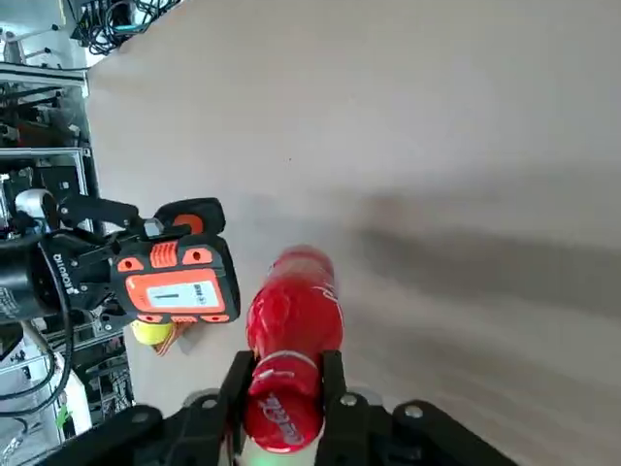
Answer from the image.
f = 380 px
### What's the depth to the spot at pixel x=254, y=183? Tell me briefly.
Somewhere near 61.4 cm.

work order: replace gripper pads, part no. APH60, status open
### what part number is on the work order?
the part number is APH60.

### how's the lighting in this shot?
it's fairly soft and dim, with blurry shadows on the right side of the surface.

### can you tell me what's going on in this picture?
a black gripper is holding a shiny red bottle over a plain pale surface, with a black and orange device and some cables off to the left.

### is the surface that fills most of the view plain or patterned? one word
plain

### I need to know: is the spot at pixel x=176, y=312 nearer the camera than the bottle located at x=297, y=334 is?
no

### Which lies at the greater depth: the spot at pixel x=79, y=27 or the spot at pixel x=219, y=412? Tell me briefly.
Looks like the spot at pixel x=79, y=27.

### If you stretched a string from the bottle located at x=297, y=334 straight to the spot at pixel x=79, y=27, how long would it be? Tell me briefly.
approx 129.1 cm

